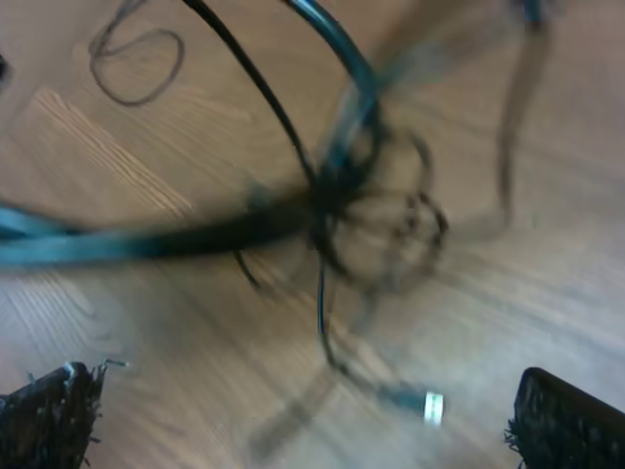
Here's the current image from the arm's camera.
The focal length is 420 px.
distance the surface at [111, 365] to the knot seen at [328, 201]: 28 centimetres
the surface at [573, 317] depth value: 29 centimetres
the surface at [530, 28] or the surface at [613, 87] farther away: the surface at [530, 28]
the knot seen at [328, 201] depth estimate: 41 centimetres
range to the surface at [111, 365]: 44 centimetres
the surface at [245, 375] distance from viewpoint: 37 centimetres
